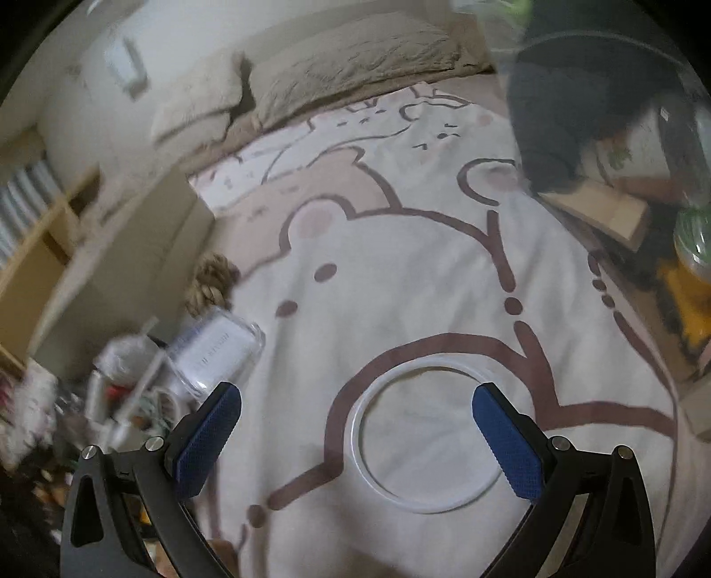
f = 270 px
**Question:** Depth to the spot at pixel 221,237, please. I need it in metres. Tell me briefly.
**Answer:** Depth: 0.337 m.

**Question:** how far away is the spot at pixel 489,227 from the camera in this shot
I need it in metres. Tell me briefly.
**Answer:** 0.192 m from the camera.

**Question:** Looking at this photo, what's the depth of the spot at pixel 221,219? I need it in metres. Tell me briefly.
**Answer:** Approximately 0.376 m.

